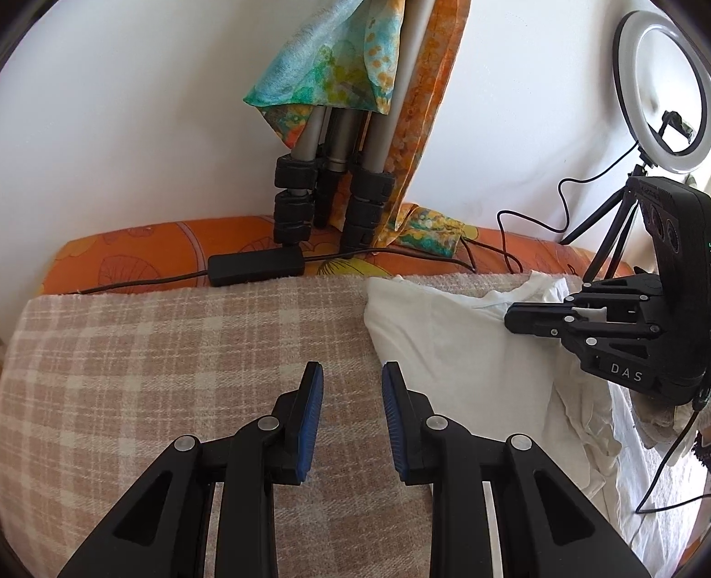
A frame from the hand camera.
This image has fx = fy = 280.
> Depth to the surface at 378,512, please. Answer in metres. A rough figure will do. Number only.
0.10
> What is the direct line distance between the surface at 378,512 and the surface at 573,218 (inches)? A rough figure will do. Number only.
19
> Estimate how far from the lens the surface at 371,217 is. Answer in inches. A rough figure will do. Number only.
8
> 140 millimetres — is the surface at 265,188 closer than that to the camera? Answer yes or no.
No.
